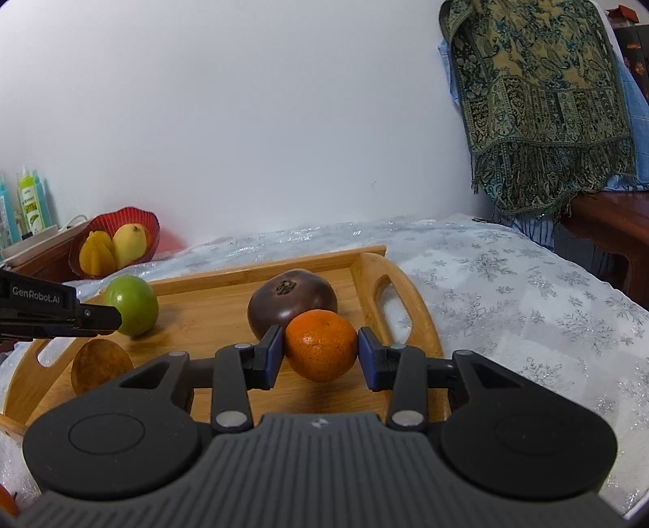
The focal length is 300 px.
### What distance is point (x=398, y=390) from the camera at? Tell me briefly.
2.8 inches from the camera.

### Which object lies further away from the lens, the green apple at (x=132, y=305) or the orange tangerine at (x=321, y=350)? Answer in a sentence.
That would be the green apple.

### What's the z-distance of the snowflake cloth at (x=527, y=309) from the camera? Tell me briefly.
Approximately 8.6 inches.

